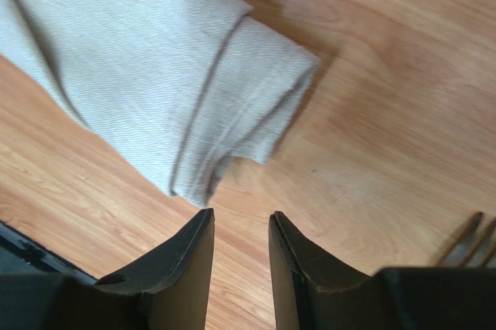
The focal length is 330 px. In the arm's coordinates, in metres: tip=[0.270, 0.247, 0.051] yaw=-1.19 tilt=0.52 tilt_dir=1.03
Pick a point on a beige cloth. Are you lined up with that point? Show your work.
Beige cloth: pixel (165, 70)
Where the gripper would land: (262, 179)
Error right in the picture ≈ -0.035 m
Error up in the picture ≈ 0.061 m
Picture right, in the arm's axes = (cos(yaw), sin(yaw)) = (cos(-1.19), sin(-1.19)) = (0.372, -0.928)
Picture up, in the arm's axes = (-sin(yaw), cos(yaw)) = (0.928, 0.372)
Move = error right × picture right + error up × picture up = -0.035 × (0.372, -0.928) + 0.061 × (0.928, 0.372) = (0.044, 0.055) m
Target = tip + move = (0.270, 0.247) + (0.044, 0.055) = (0.314, 0.302) m
Distance to move = √(0.044² + 0.055²) = 0.070 m
Lined up (within 0.02 m)? 0.070 ≥ 0.02, so no
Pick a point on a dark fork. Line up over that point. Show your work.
Dark fork: pixel (471, 252)
Where the gripper would land: (262, 179)
Error right in the picture ≈ 0.107 m
Error up in the picture ≈ -0.021 m
Picture right, in the arm's axes = (cos(yaw), sin(yaw)) = (cos(-1.19), sin(-1.19)) = (0.372, -0.928)
Picture up, in the arm's axes = (-sin(yaw), cos(yaw)) = (0.928, 0.372)
Move = error right × picture right + error up × picture up = 0.107 × (0.372, -0.928) + (-0.021) × (0.928, 0.372) = (0.020, -0.107) m
Target = tip + move = (0.270, 0.247) + (0.020, -0.107) = (0.290, 0.140) m
Distance to move = √(0.020² + (-0.107)²) = 0.109 m
Lined up to begin with (within 0.02 m)? 0.109 ≥ 0.02, so no
